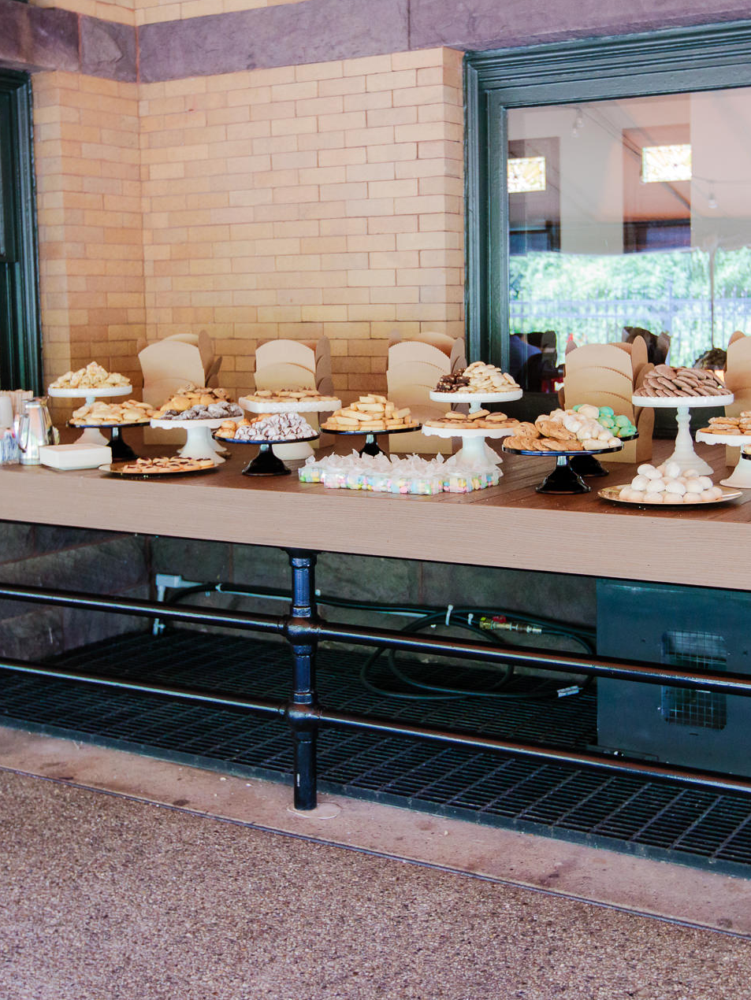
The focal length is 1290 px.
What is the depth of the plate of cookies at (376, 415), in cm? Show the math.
Opposite edges: (322, 422), (419, 422)
Real size ≈ 34.4 cm
Size in the image = 419 − 322 = 97 px
Depth = focal length × real size ÷ size in the image = 1290 × 34.4 ÷ 97 = 457.5 cm
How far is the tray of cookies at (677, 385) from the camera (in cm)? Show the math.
Opposite edges: (641, 380), (732, 395)
Real size ≈ 28.6 cm
Size in the image = √((732 − 641)² + (395 − 380)²) = 92 px
Depth = focal length × real size ÷ size in the image = 1290 × 28.6 ÷ 92 = 401.0 cm
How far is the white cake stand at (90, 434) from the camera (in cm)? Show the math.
Opposite edges: (47, 391), (131, 391)
Real size ≈ 33.6 cm
Size in the image = 131 − 47 = 84 px
Depth = focal length × real size ÷ size in the image = 1290 × 33.6 ÷ 84 = 516.0 cm
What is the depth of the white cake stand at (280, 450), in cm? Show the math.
Opposite edges: (238, 402), (341, 402)
Real size ≈ 38.3 cm
Size in the image = 341 − 238 = 103 px
Depth = focal length × real size ÷ size in the image = 1290 × 38.3 ÷ 103 = 479.7 cm
